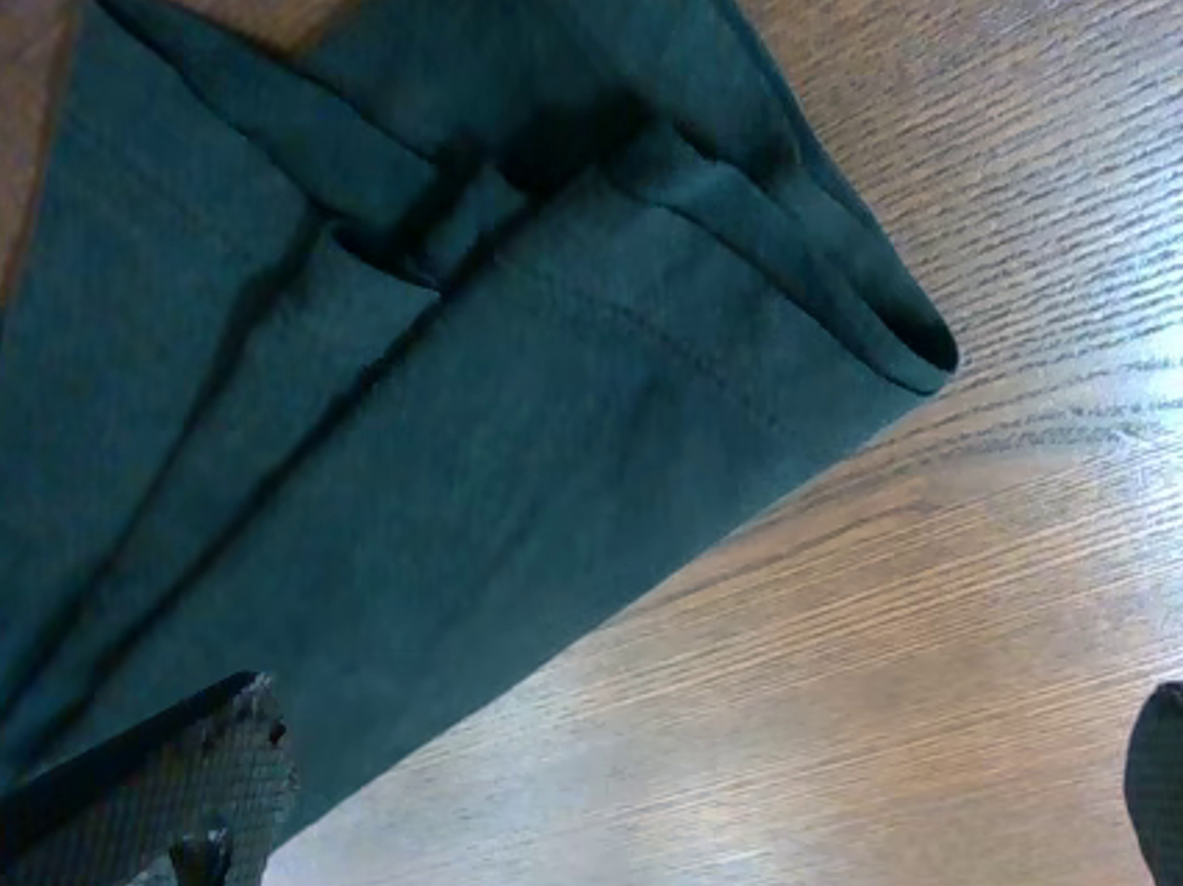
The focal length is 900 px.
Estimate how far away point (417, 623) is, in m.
0.221
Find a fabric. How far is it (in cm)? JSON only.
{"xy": [467, 309], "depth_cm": 17.9}
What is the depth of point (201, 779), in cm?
7.9
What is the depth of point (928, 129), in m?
0.159
